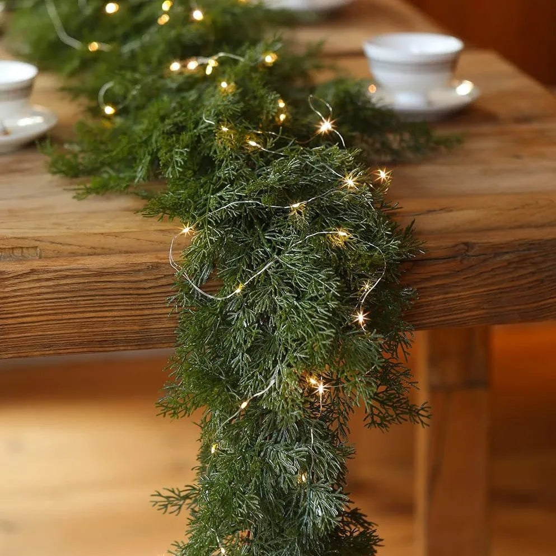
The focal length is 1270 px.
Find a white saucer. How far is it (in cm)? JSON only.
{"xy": [433, 103], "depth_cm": 125.3}
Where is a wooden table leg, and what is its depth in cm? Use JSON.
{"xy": [453, 444], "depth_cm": 139.3}
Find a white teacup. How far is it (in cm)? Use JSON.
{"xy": [412, 62], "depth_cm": 125.4}
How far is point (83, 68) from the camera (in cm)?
138.1
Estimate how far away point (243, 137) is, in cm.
100.7
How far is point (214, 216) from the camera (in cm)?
95.9
